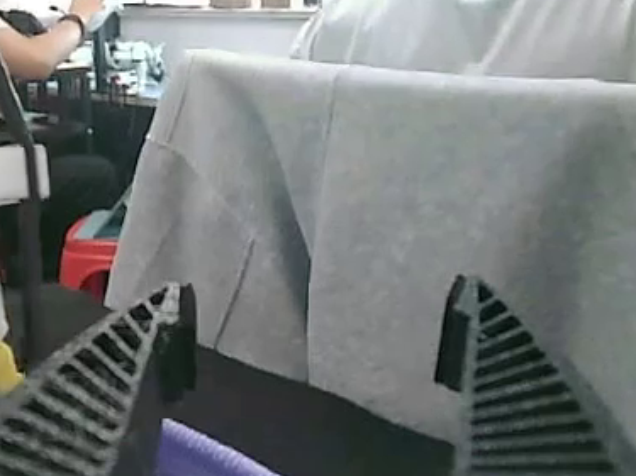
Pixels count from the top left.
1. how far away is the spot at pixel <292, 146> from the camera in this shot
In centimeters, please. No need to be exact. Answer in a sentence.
Measured from the camera, the spot at pixel <292, 146> is 56 cm away.
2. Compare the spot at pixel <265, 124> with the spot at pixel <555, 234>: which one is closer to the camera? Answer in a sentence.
In the depth comparison of the spot at pixel <265, 124> and the spot at pixel <555, 234>, the closer one is the spot at pixel <555, 234>.
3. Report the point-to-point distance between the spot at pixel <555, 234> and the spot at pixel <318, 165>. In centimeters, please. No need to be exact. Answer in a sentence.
The estimated distance from the spot at pixel <318, 165> to the spot at pixel <555, 234> is 17 cm.
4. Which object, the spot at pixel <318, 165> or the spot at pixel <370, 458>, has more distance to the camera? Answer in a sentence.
In this photo, of the spot at pixel <318, 165> and the spot at pixel <370, 458>, the more distant one is the spot at pixel <318, 165>.
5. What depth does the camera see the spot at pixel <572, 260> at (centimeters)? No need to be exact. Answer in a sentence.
The depth of the spot at pixel <572, 260> is 47 cm.
